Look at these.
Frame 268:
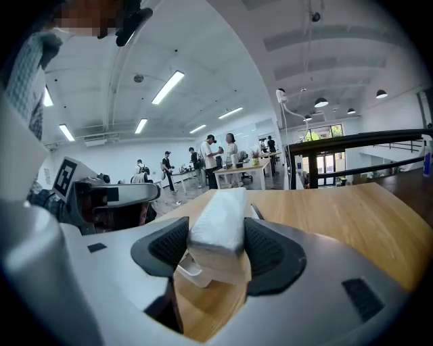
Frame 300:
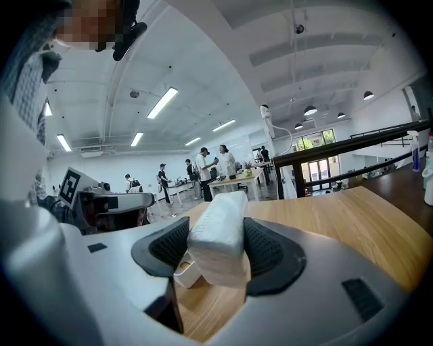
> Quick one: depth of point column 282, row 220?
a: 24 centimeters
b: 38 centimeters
b
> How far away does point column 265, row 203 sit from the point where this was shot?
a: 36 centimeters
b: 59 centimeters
b
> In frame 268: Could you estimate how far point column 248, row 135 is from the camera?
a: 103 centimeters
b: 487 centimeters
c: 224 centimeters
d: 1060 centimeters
b
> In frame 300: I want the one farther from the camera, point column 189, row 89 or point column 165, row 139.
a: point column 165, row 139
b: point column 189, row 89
a
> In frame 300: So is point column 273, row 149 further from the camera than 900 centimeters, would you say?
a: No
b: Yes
a
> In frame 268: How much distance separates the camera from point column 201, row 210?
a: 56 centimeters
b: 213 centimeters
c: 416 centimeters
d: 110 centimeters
a
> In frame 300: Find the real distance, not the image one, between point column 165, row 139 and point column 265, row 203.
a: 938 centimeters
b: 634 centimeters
b
